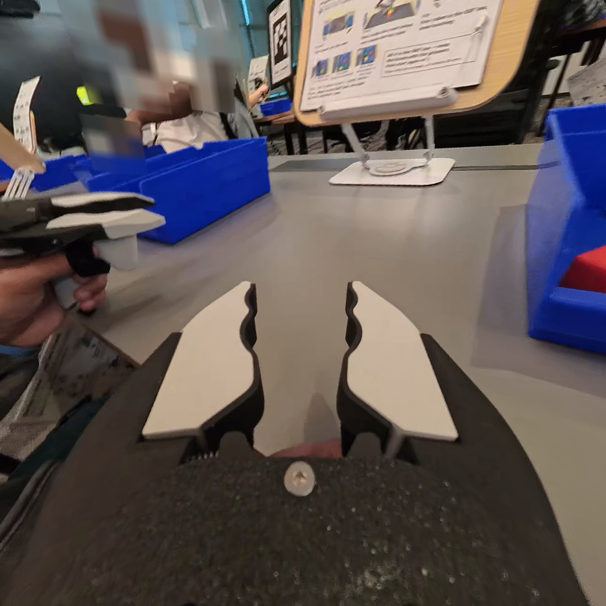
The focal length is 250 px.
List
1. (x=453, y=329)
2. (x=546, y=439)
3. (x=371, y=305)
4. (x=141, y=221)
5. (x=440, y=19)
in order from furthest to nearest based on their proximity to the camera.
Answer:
(x=440, y=19) > (x=141, y=221) > (x=453, y=329) > (x=546, y=439) > (x=371, y=305)

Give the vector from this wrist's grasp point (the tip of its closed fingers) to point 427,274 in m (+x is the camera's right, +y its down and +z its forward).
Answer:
(0.130, -0.020, 0.121)

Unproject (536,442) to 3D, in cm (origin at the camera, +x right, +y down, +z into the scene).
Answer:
(12.8, 7.6, 13.9)

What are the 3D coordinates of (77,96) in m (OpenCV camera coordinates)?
(-2.564, -2.349, 2.886)

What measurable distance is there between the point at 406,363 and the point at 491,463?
30 millimetres

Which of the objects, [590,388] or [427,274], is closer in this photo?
[590,388]

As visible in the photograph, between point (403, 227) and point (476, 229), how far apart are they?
8.5 centimetres

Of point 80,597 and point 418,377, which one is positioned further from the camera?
point 418,377

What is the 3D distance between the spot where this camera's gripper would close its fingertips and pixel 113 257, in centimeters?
22.5

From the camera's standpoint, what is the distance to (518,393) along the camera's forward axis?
0.16m

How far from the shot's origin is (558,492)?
0.12 meters

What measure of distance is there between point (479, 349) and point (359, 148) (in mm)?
512

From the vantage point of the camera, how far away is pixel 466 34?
0.34 m

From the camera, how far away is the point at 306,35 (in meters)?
0.45

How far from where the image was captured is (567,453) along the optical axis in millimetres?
133

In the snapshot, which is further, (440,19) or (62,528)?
(440,19)

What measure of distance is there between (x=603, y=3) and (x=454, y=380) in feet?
7.50

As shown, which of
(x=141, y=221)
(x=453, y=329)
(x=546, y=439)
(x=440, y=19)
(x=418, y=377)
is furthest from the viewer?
(x=440, y=19)

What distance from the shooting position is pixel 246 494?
0.154ft

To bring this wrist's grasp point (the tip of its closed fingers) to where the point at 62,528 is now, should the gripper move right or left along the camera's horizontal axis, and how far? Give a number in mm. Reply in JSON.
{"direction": "left", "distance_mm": 43}

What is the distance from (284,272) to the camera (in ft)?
1.03

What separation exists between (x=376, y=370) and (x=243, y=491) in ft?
0.15

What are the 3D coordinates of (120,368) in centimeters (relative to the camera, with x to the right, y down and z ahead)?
(-49.4, 17.8, 68.9)

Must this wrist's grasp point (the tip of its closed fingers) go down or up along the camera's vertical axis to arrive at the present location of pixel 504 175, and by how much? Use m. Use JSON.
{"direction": "up", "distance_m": 0.205}

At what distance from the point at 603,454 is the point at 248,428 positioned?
0.18 meters

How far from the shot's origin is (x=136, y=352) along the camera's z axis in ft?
0.81

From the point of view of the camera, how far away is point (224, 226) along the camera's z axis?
18.13 inches
